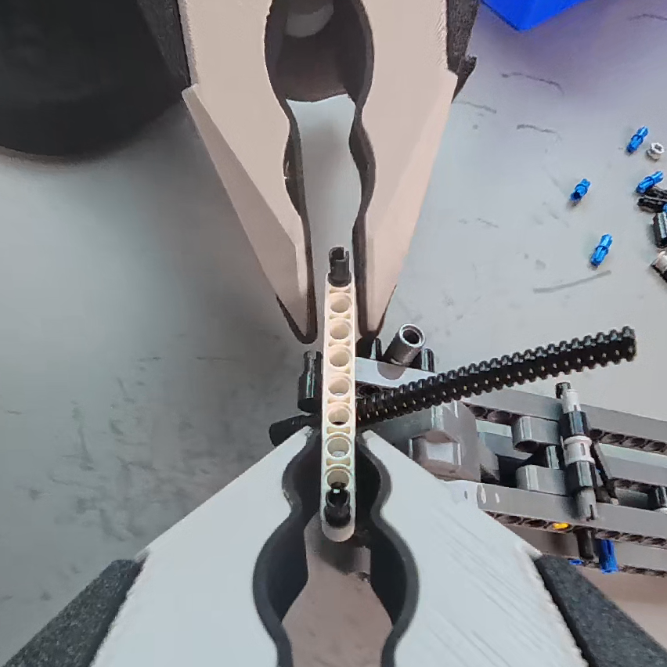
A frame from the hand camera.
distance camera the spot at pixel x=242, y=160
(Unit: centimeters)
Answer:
17.2 cm
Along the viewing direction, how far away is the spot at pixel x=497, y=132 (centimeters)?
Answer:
34.2 cm
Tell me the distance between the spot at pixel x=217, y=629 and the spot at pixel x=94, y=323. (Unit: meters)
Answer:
0.170 m
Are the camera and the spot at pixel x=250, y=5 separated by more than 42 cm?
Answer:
no
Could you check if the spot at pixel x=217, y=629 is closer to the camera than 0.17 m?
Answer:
yes
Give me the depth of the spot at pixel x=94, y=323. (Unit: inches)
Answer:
9.0 in
